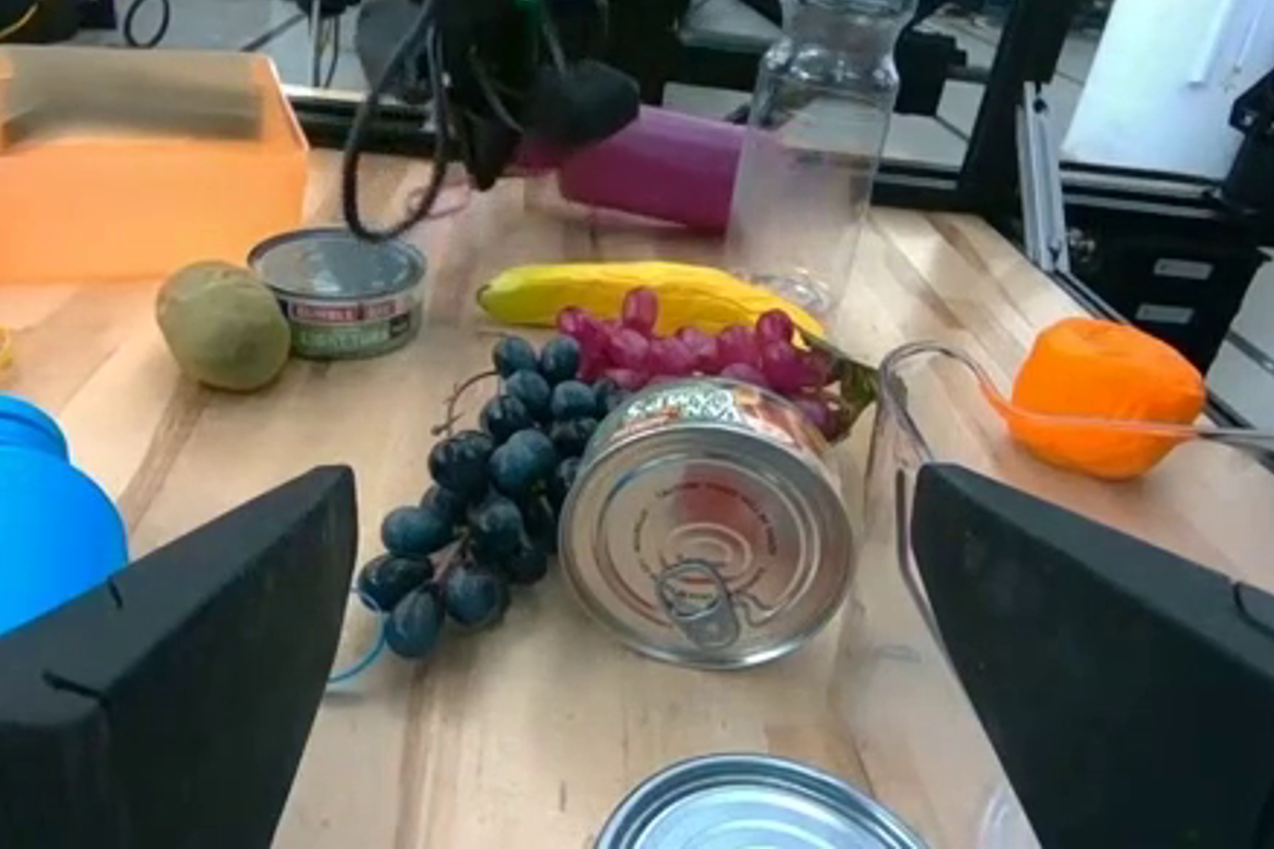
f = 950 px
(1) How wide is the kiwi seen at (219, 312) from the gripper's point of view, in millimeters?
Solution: 47
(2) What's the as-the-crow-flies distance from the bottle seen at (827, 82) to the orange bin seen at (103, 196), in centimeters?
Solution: 37.2
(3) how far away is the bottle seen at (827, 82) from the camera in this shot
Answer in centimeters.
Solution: 48.9
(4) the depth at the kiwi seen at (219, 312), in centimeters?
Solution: 38.9
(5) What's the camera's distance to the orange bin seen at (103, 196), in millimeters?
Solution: 465
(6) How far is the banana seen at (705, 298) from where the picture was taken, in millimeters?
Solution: 466
